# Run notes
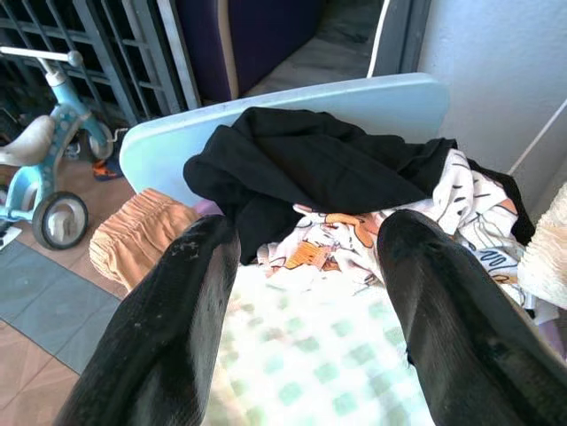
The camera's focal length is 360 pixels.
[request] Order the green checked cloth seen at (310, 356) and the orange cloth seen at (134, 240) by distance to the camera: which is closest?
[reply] The green checked cloth
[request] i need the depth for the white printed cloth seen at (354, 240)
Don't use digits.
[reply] Twenty-seven centimetres
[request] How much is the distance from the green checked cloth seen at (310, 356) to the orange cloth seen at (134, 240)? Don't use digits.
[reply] Seventeen centimetres
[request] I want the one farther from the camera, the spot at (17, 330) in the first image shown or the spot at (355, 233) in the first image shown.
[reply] The spot at (17, 330) in the first image shown
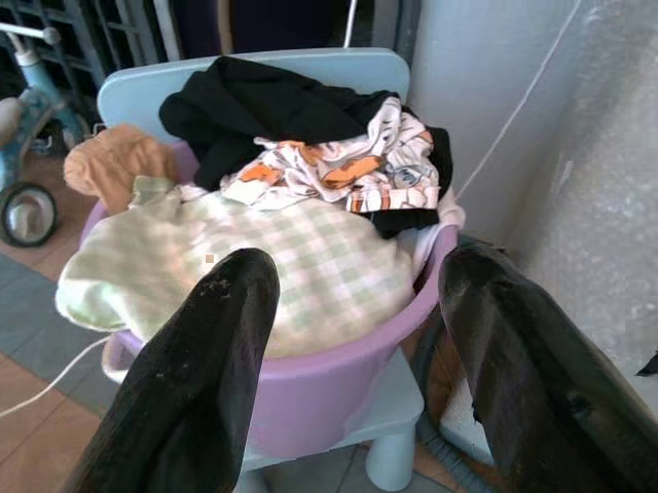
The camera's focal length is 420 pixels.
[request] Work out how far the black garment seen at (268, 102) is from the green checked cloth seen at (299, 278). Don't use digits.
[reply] Twenty centimetres
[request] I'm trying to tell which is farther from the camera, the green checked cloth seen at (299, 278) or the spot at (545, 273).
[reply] The spot at (545, 273)
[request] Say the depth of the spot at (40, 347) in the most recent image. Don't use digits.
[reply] Ninety-two centimetres
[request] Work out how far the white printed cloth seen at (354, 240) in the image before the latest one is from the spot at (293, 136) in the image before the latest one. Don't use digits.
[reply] Twelve centimetres
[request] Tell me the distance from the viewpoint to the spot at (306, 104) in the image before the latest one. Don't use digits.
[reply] Thirty-eight centimetres
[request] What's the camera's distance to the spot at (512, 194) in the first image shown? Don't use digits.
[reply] Thirty-one centimetres
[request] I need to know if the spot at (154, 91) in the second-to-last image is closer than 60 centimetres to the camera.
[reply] No
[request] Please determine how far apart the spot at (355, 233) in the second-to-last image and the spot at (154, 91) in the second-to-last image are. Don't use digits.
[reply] One hundred seven centimetres
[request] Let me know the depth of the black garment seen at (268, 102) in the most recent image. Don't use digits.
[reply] Forty-three centimetres
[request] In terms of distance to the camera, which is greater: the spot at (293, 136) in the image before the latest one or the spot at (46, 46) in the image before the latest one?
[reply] The spot at (46, 46) in the image before the latest one
